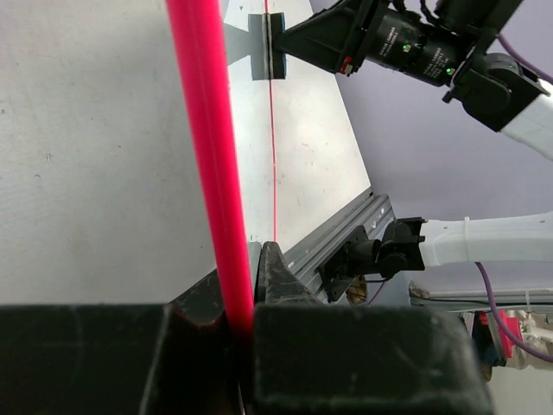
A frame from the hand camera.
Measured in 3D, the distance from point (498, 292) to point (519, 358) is 867mm.
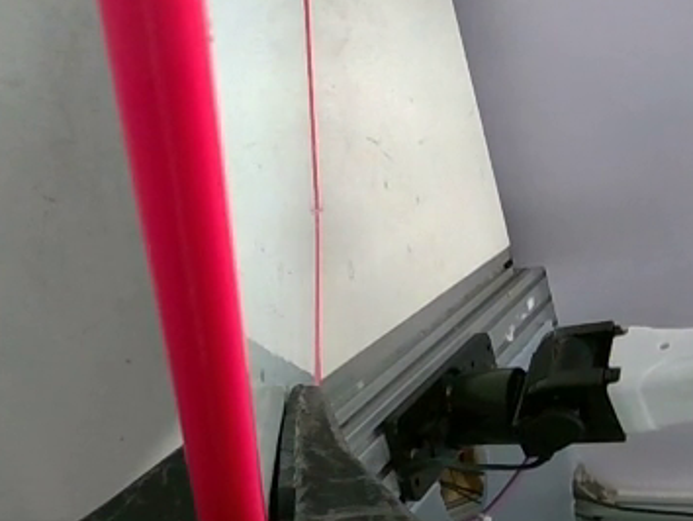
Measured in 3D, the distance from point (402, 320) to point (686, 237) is 367mm.
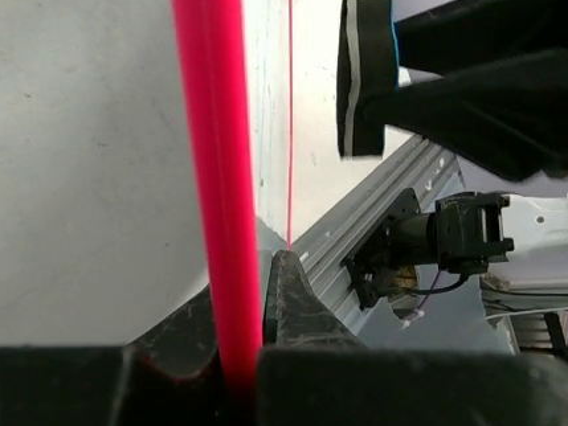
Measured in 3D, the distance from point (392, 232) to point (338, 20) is 268mm.
